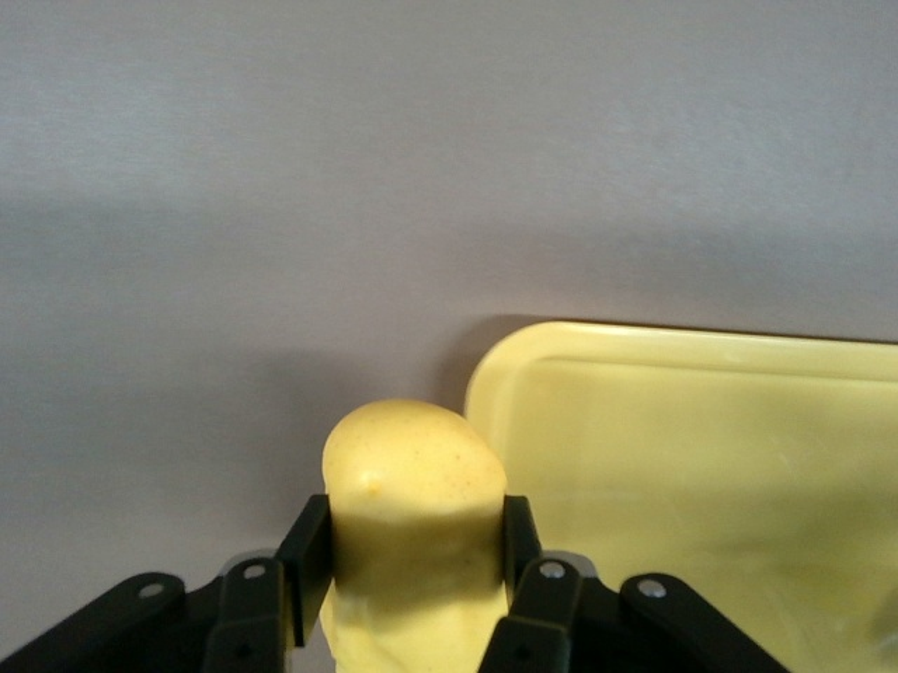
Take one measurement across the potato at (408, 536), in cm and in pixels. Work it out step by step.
True size ~ 4.4 cm
Opposite edges: (333, 536), (501, 536)
Size in pixels = 501 - 333 = 168 px
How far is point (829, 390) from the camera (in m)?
0.26
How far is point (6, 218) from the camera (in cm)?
22.6
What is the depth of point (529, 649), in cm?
8.5
